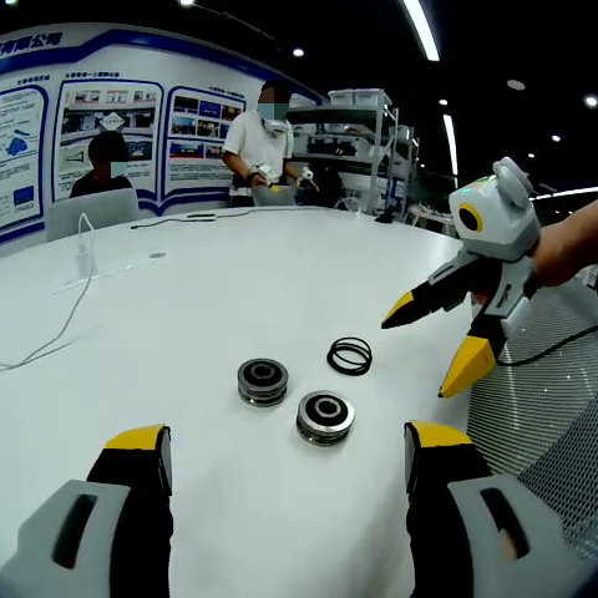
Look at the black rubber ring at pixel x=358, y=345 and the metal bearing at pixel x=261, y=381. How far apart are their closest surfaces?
6 centimeters
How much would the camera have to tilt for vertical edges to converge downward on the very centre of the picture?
65 deg
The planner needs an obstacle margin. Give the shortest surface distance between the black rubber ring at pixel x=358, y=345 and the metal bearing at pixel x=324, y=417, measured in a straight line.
5 centimeters
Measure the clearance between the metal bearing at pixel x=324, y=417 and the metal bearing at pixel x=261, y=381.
2 centimeters
